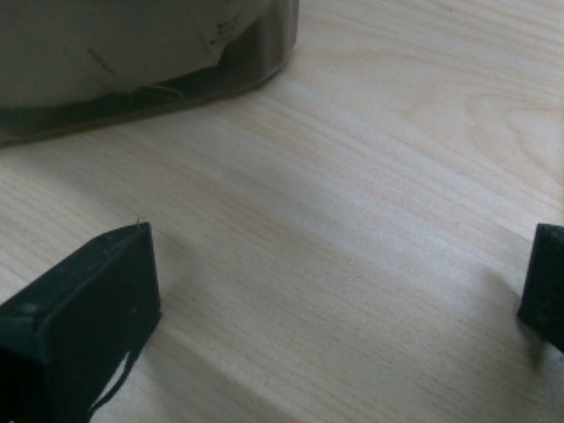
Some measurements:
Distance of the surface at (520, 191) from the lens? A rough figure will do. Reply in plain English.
The surface at (520, 191) sits 11 centimetres from the camera.
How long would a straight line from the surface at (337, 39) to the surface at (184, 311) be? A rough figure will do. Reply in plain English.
As the crow flies, the surface at (337, 39) to the surface at (184, 311) is 11 centimetres.
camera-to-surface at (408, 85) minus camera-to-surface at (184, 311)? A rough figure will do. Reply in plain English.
Seen from the camera, the surface at (408, 85) lies further off than the surface at (184, 311) by about 3 centimetres.
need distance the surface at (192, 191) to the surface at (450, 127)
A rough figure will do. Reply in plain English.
As the crow flies, the surface at (192, 191) to the surface at (450, 127) is 8 centimetres.
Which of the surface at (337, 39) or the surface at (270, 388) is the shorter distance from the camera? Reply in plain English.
Between the surface at (337, 39) and the surface at (270, 388), the one that comes first in depth is the surface at (270, 388).
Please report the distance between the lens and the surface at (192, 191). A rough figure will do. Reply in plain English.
In camera coordinates, the surface at (192, 191) has a depth of 11 centimetres.
